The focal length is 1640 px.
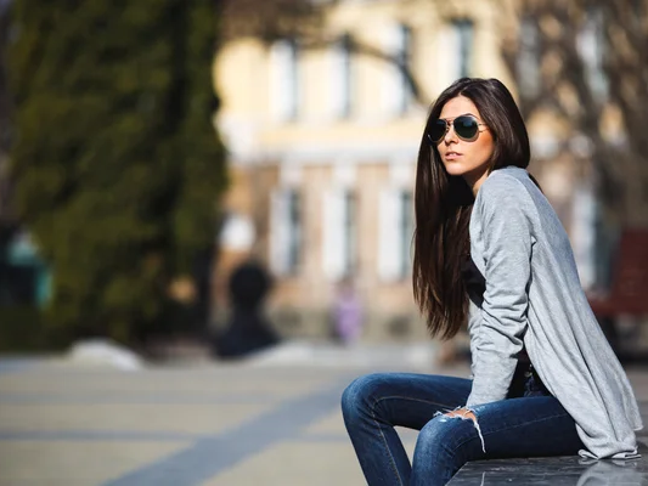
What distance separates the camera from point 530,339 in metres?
5.13

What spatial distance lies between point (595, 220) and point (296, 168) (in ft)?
28.4

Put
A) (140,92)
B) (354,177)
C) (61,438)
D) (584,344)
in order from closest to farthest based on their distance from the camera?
(584,344) → (61,438) → (140,92) → (354,177)

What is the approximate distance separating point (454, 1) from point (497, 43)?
43.9ft

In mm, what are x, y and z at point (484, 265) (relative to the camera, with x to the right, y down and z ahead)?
(523, 73, 5335)

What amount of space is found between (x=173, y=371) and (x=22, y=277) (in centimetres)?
2702

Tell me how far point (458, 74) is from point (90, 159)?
19.8 metres

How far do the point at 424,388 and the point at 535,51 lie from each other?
18.1m

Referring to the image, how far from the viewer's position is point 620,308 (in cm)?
1732

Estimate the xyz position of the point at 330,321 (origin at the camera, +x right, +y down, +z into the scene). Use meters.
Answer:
(0.14, 1.82, 38.03)

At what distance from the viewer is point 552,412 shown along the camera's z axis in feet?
16.8

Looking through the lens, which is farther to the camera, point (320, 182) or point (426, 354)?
point (320, 182)

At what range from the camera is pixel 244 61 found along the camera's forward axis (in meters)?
43.4

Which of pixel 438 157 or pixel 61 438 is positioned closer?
pixel 438 157

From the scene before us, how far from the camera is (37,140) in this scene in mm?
21379

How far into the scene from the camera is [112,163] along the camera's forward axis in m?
21.4

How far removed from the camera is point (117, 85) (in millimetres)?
21401

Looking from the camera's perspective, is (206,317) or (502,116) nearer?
(502,116)

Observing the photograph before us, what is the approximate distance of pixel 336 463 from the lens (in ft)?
31.2

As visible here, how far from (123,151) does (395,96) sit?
841 inches

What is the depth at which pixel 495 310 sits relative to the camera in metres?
5.11

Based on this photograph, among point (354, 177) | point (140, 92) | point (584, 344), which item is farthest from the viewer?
point (354, 177)

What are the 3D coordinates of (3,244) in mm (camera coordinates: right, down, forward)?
(-6628, 38, 33875)
